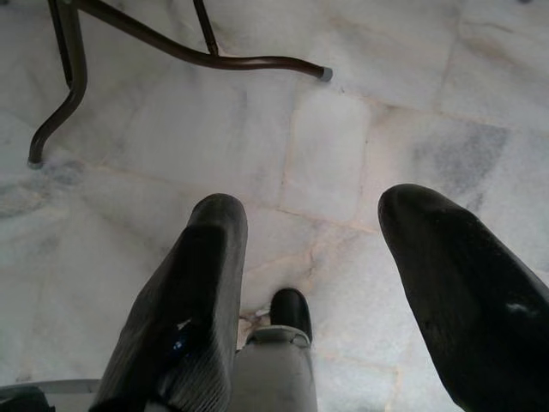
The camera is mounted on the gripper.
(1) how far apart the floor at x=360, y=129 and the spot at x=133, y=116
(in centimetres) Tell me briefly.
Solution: Around 47.8 centimetres.
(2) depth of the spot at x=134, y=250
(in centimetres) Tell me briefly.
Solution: I'd say 67.9 centimetres.
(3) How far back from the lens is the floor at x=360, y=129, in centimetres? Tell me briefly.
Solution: The camera is 68.2 centimetres from the floor at x=360, y=129.
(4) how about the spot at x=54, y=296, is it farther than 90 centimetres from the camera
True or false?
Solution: false
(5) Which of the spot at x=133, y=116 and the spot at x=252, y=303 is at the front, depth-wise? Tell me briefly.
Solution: It's the spot at x=252, y=303.
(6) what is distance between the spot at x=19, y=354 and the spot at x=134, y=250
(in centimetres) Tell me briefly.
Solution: About 30.0 centimetres apart.
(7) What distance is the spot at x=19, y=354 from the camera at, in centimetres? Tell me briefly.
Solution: I'd say 67.2 centimetres.
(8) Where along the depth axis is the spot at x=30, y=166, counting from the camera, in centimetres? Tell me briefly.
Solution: About 73.6 centimetres from the camera.
